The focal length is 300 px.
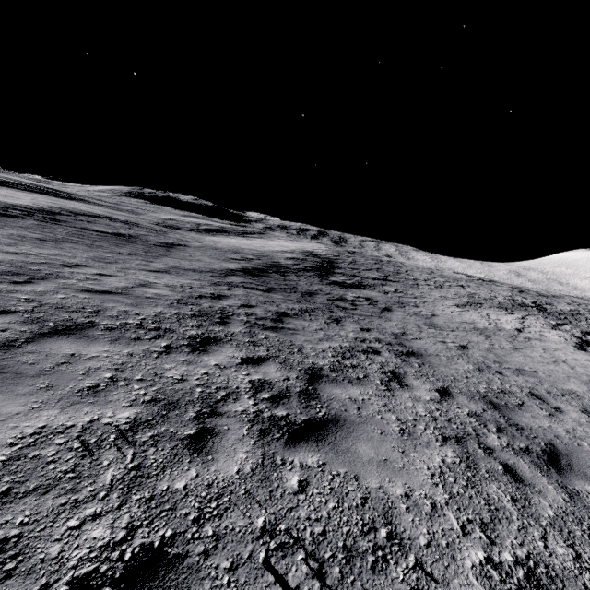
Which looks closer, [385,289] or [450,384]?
[450,384]

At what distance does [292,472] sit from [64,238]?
1362cm

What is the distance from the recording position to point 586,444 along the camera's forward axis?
18.2 ft

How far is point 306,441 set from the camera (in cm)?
350

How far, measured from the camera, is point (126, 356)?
4.30 meters

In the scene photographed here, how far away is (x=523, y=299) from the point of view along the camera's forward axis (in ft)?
96.5

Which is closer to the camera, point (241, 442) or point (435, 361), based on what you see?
point (241, 442)

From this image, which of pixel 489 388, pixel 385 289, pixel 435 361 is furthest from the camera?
pixel 385 289

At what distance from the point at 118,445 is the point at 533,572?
12.6 feet

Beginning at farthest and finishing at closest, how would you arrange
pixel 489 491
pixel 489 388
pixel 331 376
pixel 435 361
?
pixel 435 361, pixel 489 388, pixel 331 376, pixel 489 491

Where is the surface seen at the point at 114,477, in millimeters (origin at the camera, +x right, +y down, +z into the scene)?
(-1452, 1474, 2377)

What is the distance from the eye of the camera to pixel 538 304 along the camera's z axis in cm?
2761

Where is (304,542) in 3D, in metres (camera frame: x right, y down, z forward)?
(0.07, 1.92, 2.29)

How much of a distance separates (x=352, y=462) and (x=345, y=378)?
7.85 feet

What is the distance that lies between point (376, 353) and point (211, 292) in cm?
553

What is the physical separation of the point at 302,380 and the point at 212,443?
2.30 m

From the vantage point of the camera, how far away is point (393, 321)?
12898 millimetres

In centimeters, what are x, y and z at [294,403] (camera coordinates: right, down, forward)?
(-1, 157, 428)

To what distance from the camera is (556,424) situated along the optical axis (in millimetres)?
6148

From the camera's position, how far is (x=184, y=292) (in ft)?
28.9

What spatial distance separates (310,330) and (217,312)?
2.66m

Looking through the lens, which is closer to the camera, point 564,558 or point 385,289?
point 564,558

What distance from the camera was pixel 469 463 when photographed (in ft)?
13.0
